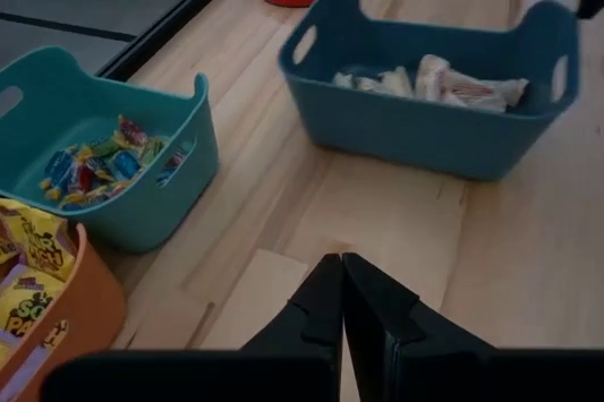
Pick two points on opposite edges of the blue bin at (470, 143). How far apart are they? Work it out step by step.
Actual size ≈ 18.5 cm
Edges: (290, 89), (577, 90)
Size in the image = √((577 − 290)² + (90 − 89)²) = 287 px
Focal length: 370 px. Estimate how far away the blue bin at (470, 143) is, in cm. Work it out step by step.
Distance from the camera = focal length × actual size ÷ size in the image = 370 × 18.5 ÷ 287 = 23.9 cm
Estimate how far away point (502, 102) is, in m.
0.308
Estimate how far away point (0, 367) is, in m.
0.167
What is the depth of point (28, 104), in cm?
33.4
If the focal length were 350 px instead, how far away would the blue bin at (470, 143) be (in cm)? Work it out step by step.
Distance from the camera = focal length × actual size ÷ size in the image = 350 × 18.5 ÷ 287 = 22.6 cm
